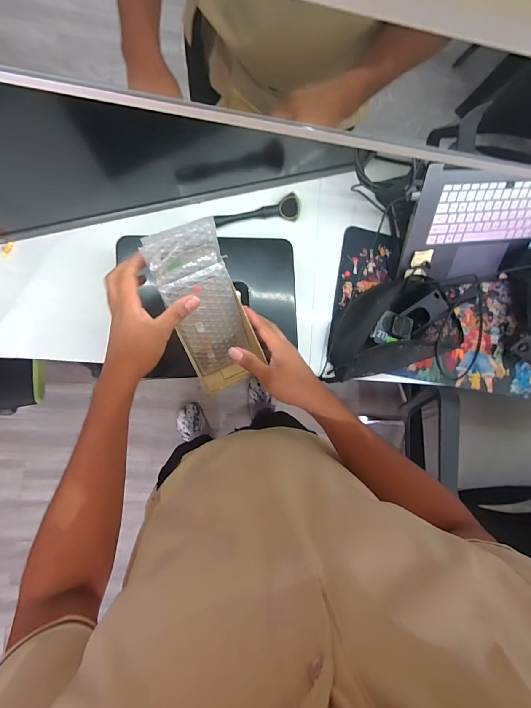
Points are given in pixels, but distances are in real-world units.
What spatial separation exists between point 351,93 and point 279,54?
131 millimetres

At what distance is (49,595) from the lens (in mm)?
327

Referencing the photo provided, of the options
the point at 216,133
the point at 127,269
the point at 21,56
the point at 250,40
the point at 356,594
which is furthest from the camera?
the point at 21,56

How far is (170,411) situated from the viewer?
135.8cm

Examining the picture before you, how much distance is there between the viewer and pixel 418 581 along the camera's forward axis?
8.27 inches

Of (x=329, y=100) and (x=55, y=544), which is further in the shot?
(x=329, y=100)

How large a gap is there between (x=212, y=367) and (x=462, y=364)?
21.89 inches

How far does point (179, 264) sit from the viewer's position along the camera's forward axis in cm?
42.3

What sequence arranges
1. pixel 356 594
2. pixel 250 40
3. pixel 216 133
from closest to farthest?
pixel 356 594, pixel 250 40, pixel 216 133

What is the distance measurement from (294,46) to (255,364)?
1.499 ft

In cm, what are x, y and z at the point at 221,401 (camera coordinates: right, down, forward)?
(-18.8, 20.0, 140.4)

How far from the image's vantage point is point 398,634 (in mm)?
186

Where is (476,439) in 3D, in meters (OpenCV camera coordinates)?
(0.674, 0.274, 1.063)

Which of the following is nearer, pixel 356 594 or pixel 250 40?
pixel 356 594

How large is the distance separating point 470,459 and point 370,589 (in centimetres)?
108.5

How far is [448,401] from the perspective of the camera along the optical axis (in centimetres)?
81.5

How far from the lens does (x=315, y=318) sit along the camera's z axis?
69.6 cm

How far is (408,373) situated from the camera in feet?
2.347

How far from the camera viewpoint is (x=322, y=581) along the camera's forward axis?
209 mm

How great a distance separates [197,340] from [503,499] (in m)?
1.219

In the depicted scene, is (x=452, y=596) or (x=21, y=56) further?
(x=21, y=56)

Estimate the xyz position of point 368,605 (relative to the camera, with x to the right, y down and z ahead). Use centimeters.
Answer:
(6.1, 14.9, 19.7)

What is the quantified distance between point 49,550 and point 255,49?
0.693 m
